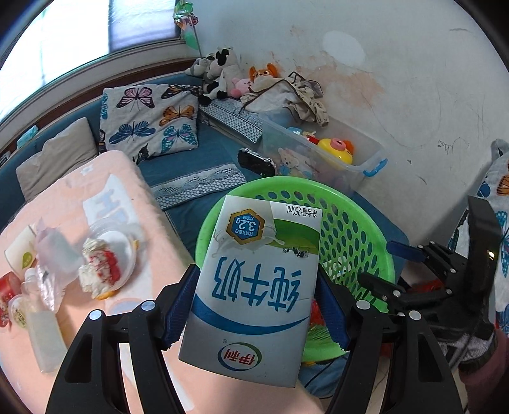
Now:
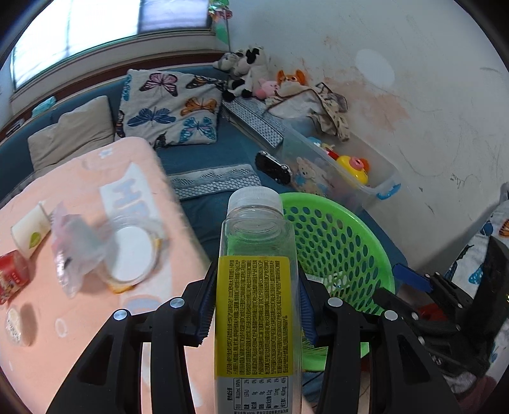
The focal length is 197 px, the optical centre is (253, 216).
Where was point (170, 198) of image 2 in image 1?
[147, 201]
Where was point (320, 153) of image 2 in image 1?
[300, 140]
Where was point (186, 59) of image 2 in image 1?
[159, 70]
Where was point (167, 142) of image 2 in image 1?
[150, 153]
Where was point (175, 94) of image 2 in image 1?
[152, 106]
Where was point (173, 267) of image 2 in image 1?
[152, 266]
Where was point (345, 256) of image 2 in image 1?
[336, 236]
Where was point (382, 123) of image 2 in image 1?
[359, 101]
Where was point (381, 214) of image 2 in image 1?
[373, 193]
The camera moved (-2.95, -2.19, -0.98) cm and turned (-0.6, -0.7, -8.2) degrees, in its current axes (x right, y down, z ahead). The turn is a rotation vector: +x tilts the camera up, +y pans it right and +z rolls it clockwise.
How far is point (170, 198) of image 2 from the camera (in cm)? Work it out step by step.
In image 1: (147, 201)
Lens distortion: too large to triangulate
Depth ≈ 29.9 cm
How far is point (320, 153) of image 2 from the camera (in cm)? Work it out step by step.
In image 1: (300, 140)
Lens distortion: too large to triangulate
Depth ≈ 57.2 cm
